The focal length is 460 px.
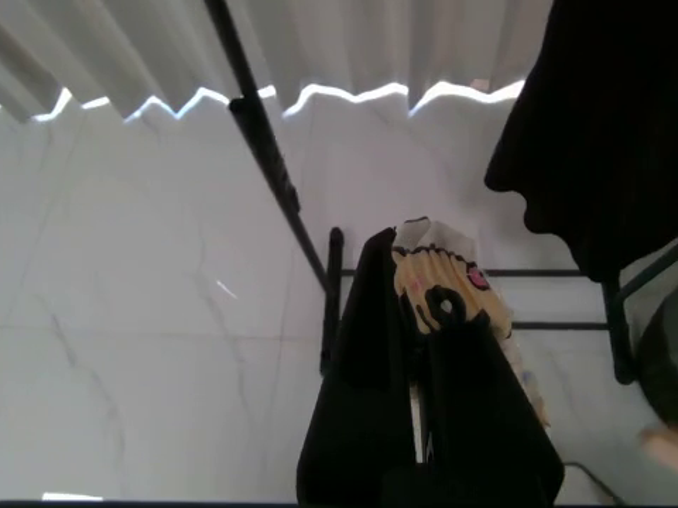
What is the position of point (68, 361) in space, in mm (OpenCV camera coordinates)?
(-704, 283, 1221)

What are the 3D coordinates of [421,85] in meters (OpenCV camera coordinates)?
(0.253, -0.515, 1.388)

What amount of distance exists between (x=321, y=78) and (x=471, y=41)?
469mm

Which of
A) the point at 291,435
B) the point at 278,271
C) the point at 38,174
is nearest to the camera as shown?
the point at 291,435

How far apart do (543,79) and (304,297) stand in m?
0.80

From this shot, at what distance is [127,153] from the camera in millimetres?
1471

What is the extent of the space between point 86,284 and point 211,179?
1.487 ft

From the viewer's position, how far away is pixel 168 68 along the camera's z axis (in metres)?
1.42

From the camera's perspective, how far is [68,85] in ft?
4.91

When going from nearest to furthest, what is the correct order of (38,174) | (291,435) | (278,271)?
(291,435)
(278,271)
(38,174)

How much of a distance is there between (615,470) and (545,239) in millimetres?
575

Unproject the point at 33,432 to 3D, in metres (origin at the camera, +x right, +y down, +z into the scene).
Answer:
(-0.754, 0.442, 1.156)

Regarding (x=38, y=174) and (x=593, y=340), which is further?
(x=38, y=174)

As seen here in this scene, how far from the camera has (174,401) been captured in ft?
3.78

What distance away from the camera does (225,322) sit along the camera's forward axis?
1222 mm

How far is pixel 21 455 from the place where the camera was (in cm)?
113.7

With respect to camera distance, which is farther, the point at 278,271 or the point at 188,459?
the point at 278,271

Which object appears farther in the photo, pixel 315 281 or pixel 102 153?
pixel 102 153

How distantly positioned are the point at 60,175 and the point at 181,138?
15.42 inches

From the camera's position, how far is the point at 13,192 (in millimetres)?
1457

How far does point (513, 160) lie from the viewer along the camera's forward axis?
0.77 metres

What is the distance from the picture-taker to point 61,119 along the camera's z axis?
1.55 metres

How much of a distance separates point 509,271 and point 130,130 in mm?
1244
